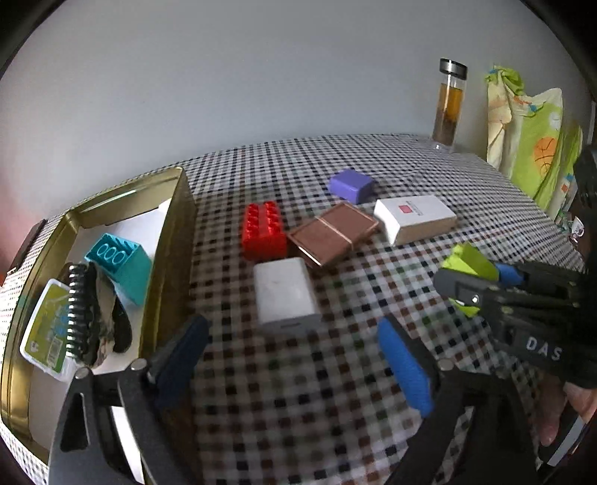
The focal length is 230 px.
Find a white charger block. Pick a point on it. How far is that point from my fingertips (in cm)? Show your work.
Where the fingertips would meet: pixel (291, 313), depth ~ 13.1 cm
White charger block: pixel (287, 302), depth ~ 13.1 cm
Forward = object depth - fingertip depth = 13.1 - 13.1 = 0.0 cm
Right of the fingertips ~ -0.2 cm
Down from the fingertips ~ -0.7 cm
Distance = sqrt(forward**2 + right**2 + down**2) = sqrt(0.0**2 + (-0.2)**2 + (-0.7)**2) = 0.7 cm
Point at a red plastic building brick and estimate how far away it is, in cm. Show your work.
Pixel: (264, 238)
Opposite edges: (242, 234), (281, 228)
Size in pixels = sqrt((281 - 242)**2 + (234 - 228)**2) = 39 px
Real size ~ 2.9 cm
Distance from the camera = focal length * real size / size in pixels = 230 * 2.9 / 39 = 17.1 cm
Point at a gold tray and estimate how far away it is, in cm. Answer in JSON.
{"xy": [129, 199], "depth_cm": 22.0}
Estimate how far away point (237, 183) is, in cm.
27.6
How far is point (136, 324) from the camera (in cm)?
13.7
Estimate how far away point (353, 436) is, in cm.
9.2
